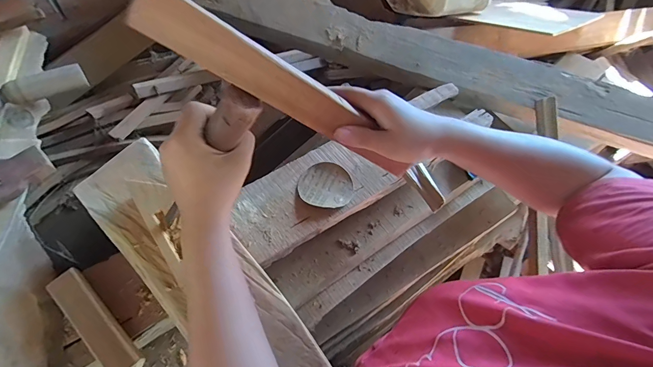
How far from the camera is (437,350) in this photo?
26.9 centimetres

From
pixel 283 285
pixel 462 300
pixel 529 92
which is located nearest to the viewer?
pixel 462 300

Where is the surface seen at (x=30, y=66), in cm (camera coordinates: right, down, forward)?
(-62.8, -24.7, 73.1)

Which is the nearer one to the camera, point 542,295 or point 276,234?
point 542,295

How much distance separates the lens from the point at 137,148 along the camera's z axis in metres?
0.554

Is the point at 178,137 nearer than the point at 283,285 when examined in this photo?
Yes

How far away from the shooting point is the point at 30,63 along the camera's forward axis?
739 millimetres

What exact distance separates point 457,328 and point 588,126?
0.805 metres

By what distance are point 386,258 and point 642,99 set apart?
0.723 metres

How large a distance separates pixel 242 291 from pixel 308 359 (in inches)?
7.40

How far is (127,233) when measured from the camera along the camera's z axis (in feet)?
1.637

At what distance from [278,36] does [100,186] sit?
1.809 ft

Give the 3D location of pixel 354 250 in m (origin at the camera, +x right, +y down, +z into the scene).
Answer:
(0.055, 0.131, 0.672)

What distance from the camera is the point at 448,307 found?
0.300 metres

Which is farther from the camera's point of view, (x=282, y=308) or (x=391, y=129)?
(x=282, y=308)

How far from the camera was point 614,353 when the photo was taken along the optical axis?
7.83 inches

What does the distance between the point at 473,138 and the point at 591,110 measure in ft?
2.260

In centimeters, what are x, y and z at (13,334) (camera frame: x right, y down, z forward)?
(-41.1, 19.9, 45.4)

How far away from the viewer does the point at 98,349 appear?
0.460 metres

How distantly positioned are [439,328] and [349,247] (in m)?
0.390

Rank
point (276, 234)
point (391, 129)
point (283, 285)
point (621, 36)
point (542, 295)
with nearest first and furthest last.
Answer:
point (542, 295) < point (391, 129) < point (276, 234) < point (283, 285) < point (621, 36)

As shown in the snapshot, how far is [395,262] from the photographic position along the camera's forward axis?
863 mm

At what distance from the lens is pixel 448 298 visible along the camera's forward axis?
12.18 inches
